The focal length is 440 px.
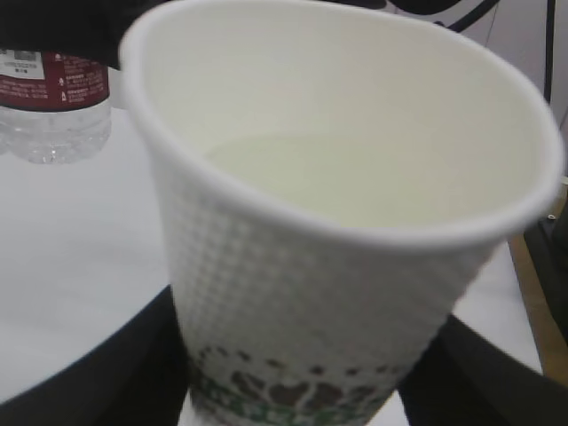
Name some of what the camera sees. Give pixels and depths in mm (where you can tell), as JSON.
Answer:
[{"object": "cup", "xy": [337, 294], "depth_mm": 63}, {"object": "water", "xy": [311, 178]}]

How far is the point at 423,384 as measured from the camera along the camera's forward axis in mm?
95

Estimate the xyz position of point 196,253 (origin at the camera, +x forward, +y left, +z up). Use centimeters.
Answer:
(6.9, 1.4, -0.9)

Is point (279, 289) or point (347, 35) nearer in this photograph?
point (279, 289)

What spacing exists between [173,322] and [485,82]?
0.087 m

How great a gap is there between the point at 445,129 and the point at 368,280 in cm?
6.1

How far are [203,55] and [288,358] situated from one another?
7.3 cm

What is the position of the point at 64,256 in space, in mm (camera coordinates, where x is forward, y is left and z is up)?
(382, 191, -50)

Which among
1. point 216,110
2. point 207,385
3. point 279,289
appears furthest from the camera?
point 216,110

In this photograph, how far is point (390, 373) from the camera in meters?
0.083

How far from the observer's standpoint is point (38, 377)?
0.933 feet

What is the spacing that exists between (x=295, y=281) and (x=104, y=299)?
1.050 ft

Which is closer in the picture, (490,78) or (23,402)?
(23,402)

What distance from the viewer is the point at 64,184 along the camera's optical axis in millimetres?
476

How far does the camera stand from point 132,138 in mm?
572

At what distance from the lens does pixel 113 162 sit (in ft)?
1.700

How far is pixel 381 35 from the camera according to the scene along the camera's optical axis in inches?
4.50

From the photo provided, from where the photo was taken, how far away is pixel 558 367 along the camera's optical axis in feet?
1.029
